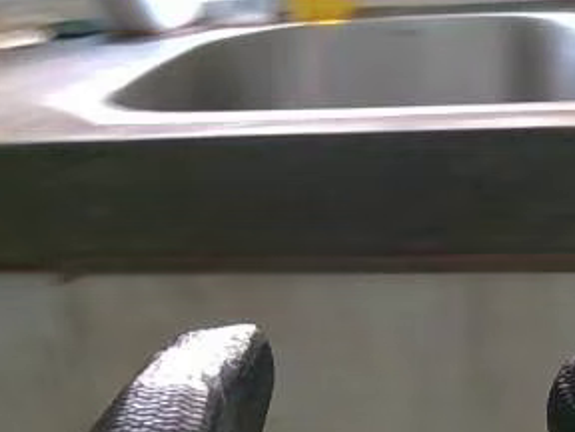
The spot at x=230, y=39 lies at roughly 34.0in from the camera.
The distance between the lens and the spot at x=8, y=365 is 22.6in.
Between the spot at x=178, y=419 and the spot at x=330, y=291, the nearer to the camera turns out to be the spot at x=178, y=419.
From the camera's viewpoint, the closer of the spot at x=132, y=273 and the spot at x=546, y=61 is the spot at x=132, y=273.
